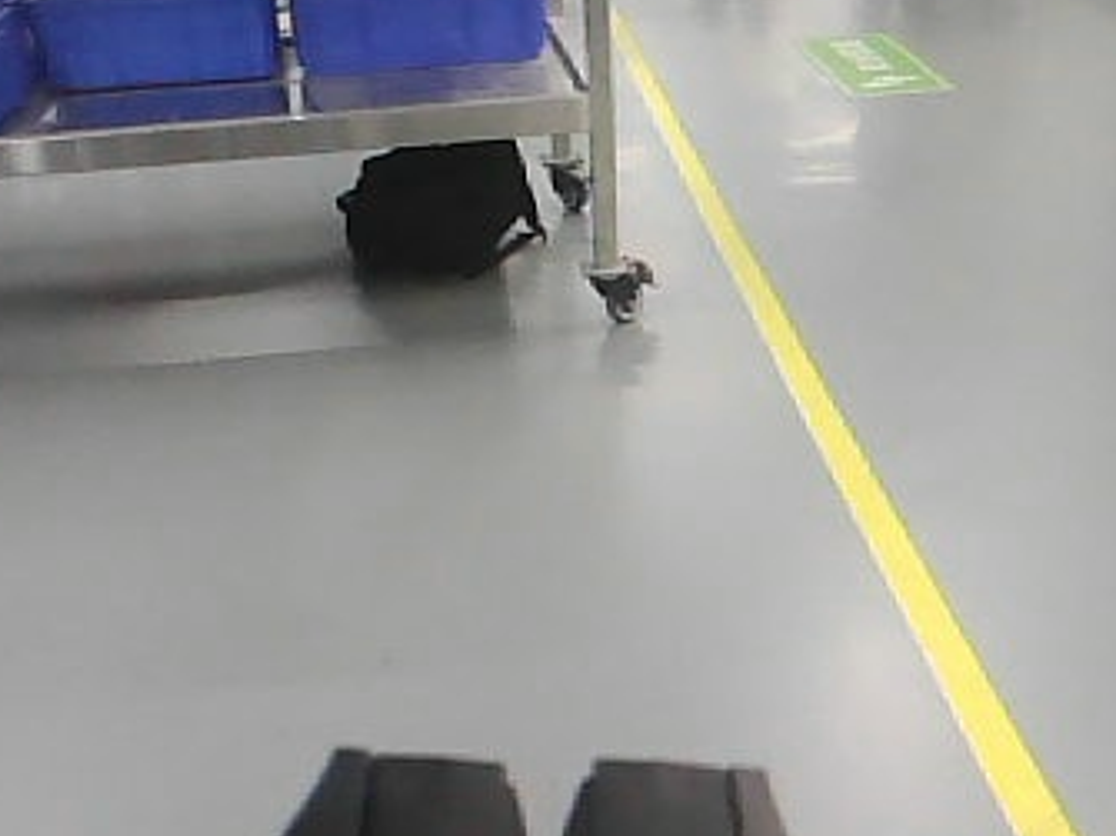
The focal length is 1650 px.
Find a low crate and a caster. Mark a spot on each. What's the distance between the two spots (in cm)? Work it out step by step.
Low crate: pixel (198, 21), depth ~ 290.1 cm
Caster: pixel (621, 284), depth ~ 272.9 cm
Offset across the image ~ 87.7 cm
Depth offset = 290.1 - 272.9 = 17.2 cm
Straight-line distance = sqrt(offset across the image**2 + depth offset**2) = sqrt(87.7**2 + 17.2**2) = 89.4 cm
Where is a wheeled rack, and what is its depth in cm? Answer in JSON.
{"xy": [561, 94], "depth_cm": 262.6}
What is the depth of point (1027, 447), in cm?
227.3
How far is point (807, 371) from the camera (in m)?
2.553
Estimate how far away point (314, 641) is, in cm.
189.7
